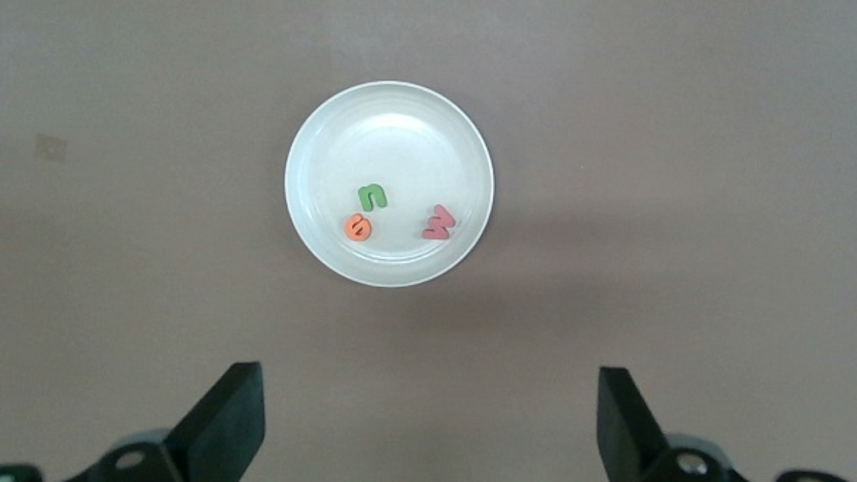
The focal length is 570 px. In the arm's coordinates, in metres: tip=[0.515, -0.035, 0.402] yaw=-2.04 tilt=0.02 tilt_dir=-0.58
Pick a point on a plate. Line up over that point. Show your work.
Plate: at (389, 182)
Where the gripper would land: (457, 194)
Error right in the image ≈ -0.068 m
Error up in the image ≈ 0.012 m
Image right, in the arm's axes = (cos(yaw), sin(yaw)) = (cos(-2.04), sin(-2.04)) = (-0.452, -0.892)
Image up, in the arm's axes = (-sin(yaw), cos(yaw)) = (0.892, -0.452)
Move = error right × image right + error up × image up = -0.068 × (-0.452, -0.892) + 0.012 × (0.892, -0.452) = (0.041, 0.055) m
Goal = tip + move = (0.515, -0.035) + (0.041, 0.055) = (0.556, 0.020) m
Length of the move = √(0.041² + 0.055²) = 0.069 m
Lined up before moving (within 0.02 m)? 0.069 ≥ 0.02, so no
